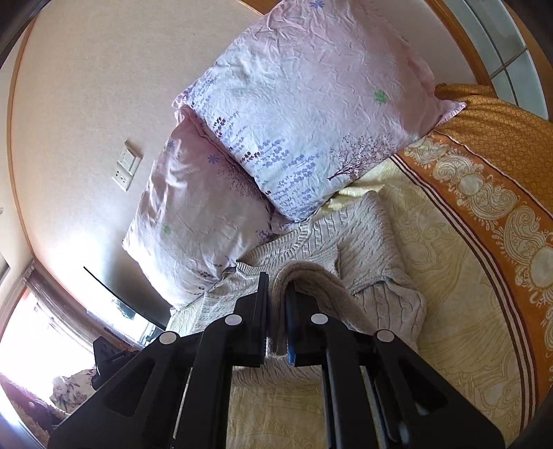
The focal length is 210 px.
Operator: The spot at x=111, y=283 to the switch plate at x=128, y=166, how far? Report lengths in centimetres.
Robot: They're about 72.3 centimetres apart.
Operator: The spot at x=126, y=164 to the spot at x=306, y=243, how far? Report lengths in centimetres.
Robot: They're about 58.9 centimetres apart.
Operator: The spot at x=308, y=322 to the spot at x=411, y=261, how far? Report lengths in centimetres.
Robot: They're about 18.2 centimetres apart.
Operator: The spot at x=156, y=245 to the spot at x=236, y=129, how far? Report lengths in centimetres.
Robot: They're about 35.5 centimetres apart.
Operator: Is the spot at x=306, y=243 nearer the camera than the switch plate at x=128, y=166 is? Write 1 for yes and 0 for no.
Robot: 1
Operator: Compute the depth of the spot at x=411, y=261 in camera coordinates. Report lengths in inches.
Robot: The spot at x=411, y=261 sits about 7.8 inches away.
